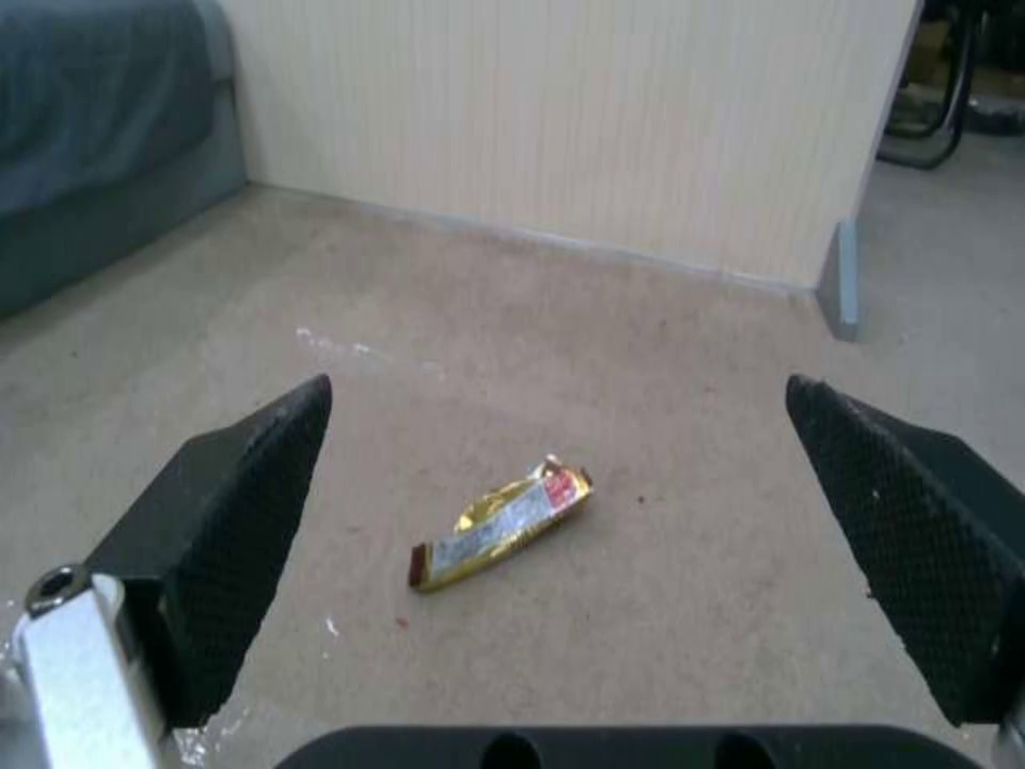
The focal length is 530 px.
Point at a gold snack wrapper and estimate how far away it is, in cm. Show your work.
Position in the image: (518, 511)
Opposite edges: (409, 580), (583, 470)
Apparent size = sqrt((583 - 409)^2 + (580 - 470)^2) = 206 px
True size ≈ 19.2 cm
Distance = focal length * true size / apparent size = 530 * 19.2 / 206 = 49.4 cm
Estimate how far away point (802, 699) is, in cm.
41.7
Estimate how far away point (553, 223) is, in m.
1.063
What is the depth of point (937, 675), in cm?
8.1
